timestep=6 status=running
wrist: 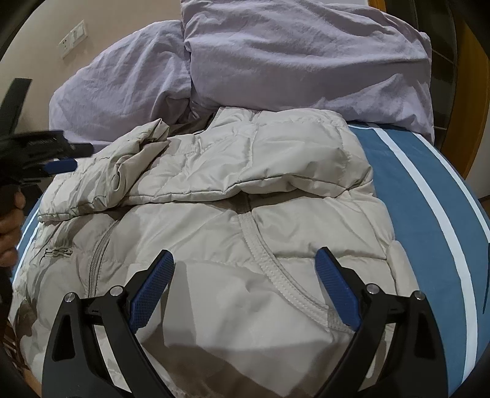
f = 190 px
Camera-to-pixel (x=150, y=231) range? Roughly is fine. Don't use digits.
fourteen centimetres
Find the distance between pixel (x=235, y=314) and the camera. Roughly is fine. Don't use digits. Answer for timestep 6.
nine centimetres
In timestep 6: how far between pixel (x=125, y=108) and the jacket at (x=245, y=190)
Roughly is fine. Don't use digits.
forty centimetres
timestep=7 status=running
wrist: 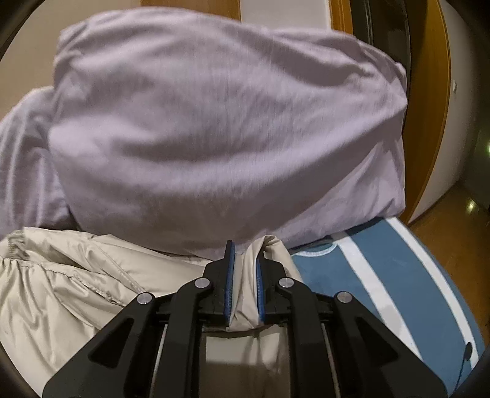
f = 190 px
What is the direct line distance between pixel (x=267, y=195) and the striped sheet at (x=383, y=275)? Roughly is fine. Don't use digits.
twenty centimetres
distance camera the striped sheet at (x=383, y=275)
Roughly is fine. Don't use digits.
nineteen centimetres
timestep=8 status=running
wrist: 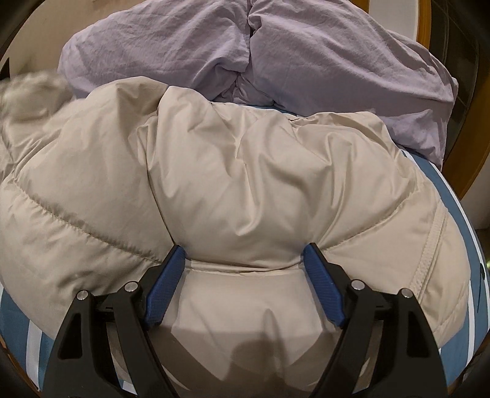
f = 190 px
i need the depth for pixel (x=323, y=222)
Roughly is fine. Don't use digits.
eleven centimetres
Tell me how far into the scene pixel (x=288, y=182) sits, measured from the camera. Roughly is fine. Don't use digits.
eleven centimetres
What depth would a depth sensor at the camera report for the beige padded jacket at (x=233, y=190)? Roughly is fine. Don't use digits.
ten centimetres
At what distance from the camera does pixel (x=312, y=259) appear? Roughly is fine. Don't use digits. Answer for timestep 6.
eleven centimetres
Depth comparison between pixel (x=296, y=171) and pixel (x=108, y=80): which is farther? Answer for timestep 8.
pixel (x=108, y=80)
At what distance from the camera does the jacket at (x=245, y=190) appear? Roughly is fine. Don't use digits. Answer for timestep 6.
fifteen centimetres
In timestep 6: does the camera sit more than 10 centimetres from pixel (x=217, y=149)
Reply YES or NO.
YES
